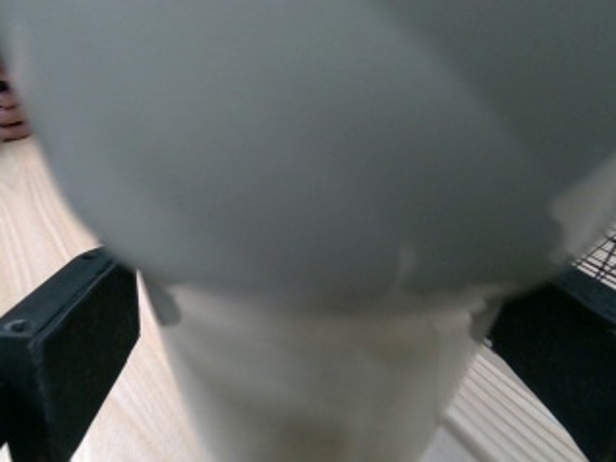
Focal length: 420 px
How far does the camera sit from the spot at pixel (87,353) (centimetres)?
About 6.9 centimetres.
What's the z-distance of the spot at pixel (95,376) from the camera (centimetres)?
About 7.2 centimetres.
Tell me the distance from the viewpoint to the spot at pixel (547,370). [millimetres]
About 81 millimetres.
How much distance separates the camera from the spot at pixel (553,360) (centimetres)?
About 8.0 centimetres.
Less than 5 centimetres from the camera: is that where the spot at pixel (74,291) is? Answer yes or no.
No.
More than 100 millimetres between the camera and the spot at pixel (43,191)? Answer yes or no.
Yes.
